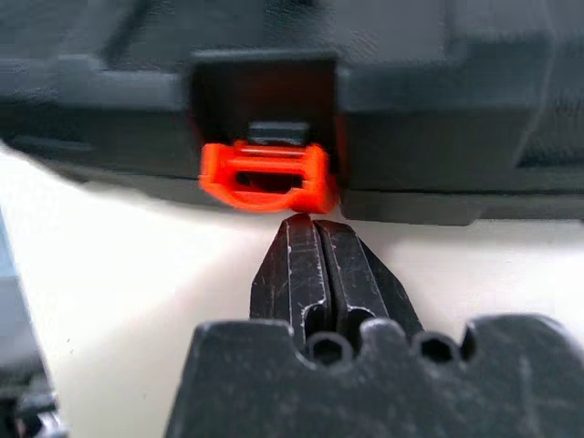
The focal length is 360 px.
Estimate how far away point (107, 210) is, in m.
0.145
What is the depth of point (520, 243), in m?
0.095
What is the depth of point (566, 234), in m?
0.094
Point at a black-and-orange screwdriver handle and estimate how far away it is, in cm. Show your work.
Location: (225, 161)
Opposite edges: (201, 174), (334, 180)
Apparent size = √((334 − 201)² + (180 − 174)²) = 133 px
Physical size ≈ 3.2 cm
Distance from the camera = focal length × physical size / apparent size = 360 × 3.2 / 133 = 8.7 cm
